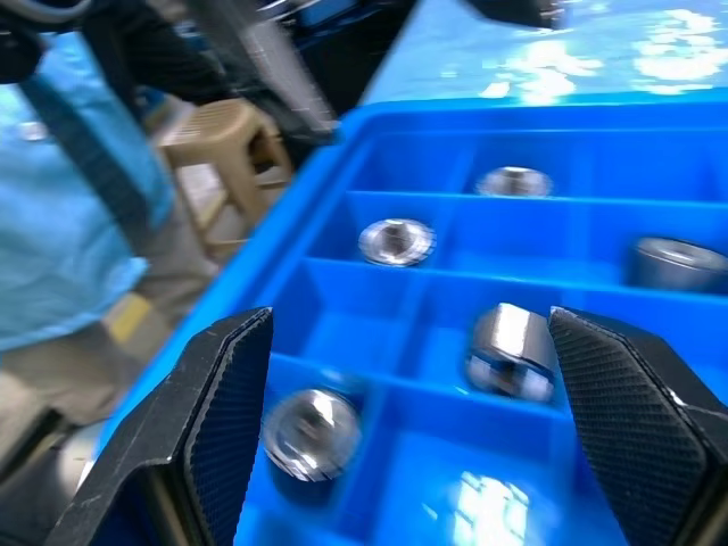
Q1. Do you think the spot at pixel (420, 388) or the spot at pixel (262, 332) is closer to the camera?
A1. The spot at pixel (262, 332) is nearer.

Q2. Which is further into the scene, the spot at pixel (464, 327) or the spot at pixel (532, 322)?
A2. The spot at pixel (464, 327) is more distant.

Q3. Which would the camera see as farther away: the spot at pixel (189, 363) or the spot at pixel (360, 510)?
A3. Looks like the spot at pixel (360, 510).

Q4. So how far away from us is the spot at pixel (90, 237) in this picture?
A4. Roughly 0.595 m from the viewpoint.

Q5. Distance from the spot at pixel (420, 388) to the spot at pixel (90, 237)?
A5. It comes to 0.596 m.

